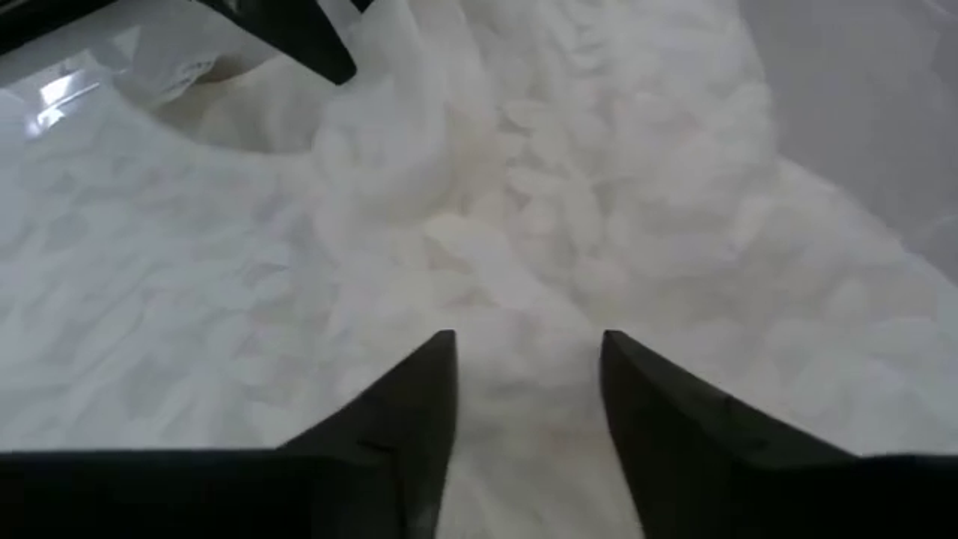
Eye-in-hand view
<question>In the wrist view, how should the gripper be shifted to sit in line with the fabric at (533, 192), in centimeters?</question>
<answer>You'd go 0.7 cm right and 2.4 cm up.</answer>
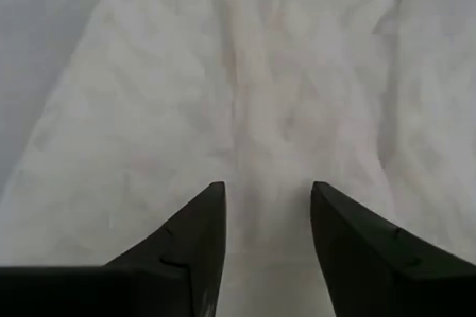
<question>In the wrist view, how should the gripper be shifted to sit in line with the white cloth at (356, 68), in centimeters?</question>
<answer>You'd go 4.3 cm right and 3.3 cm up.</answer>
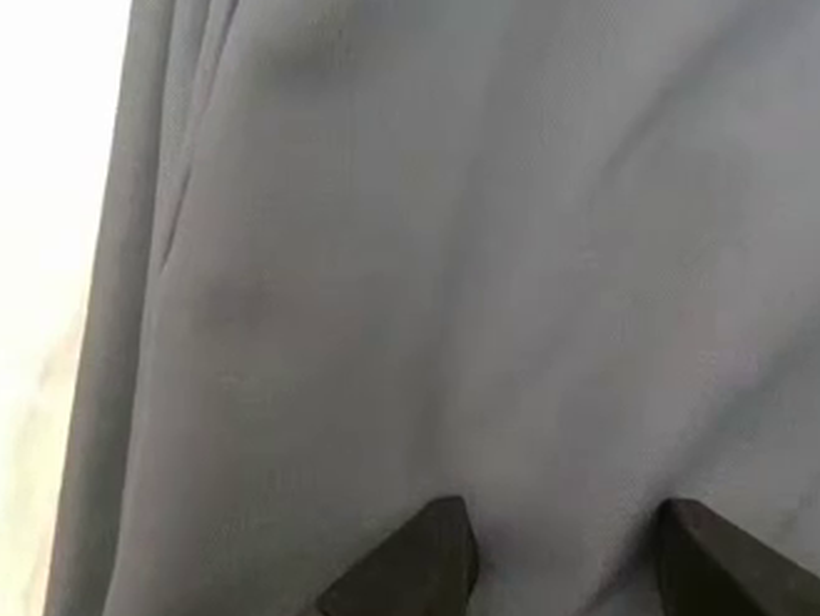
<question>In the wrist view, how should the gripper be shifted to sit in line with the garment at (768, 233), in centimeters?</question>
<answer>You'd go 2.7 cm right and 4.0 cm up.</answer>
